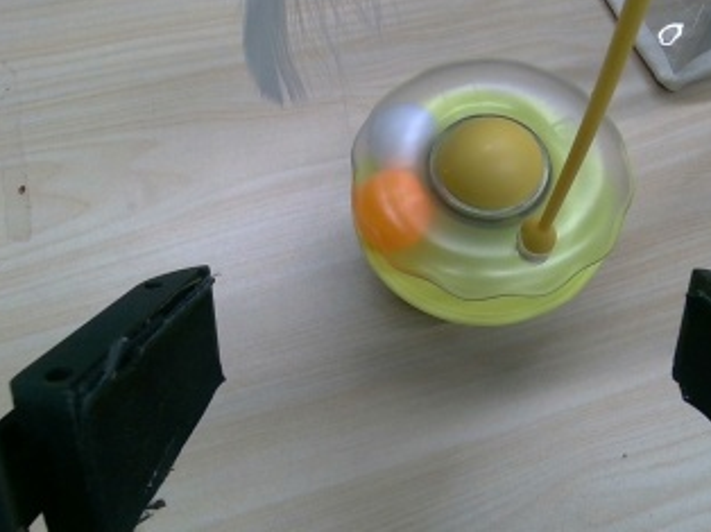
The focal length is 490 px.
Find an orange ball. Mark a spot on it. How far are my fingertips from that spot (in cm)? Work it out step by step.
Where the fingertips would meet: at (442, 293), depth ≈ 11.4 cm
Orange ball: at (392, 207), depth ≈ 14.9 cm
Forward = object depth - fingertip depth = 14.9 - 11.4 = 3.5 cm
Right of the fingertips ≈ -1.2 cm
Down from the fingertips ≈ -2.4 cm
Total distance = √(forward² + right² + down²) = √(3.5² + (-1.2)² + (-2.4)²) = 4.4 cm
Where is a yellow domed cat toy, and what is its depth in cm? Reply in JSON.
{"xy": [492, 193], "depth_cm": 14.4}
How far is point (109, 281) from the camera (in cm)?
19.2
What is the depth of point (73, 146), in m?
0.210
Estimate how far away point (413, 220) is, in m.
0.148
